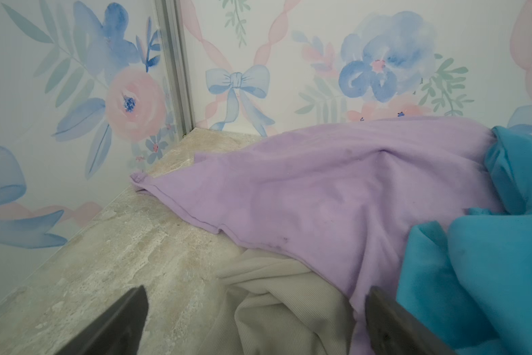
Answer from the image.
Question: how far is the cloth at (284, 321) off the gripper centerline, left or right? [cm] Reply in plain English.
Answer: The lateral shift required before the jaws line up with the cloth at (284, 321) is 2.3 centimeters right.

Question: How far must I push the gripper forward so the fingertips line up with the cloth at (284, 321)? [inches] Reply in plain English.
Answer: Ignoring sideways offset, the cloth at (284, 321) is ahead of the fingertips along the gripper's axis by 1.6 inches.

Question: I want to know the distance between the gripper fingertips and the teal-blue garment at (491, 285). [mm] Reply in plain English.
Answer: The gap from the gripper tips to the teal-blue garment at (491, 285) is around 108 millimeters.

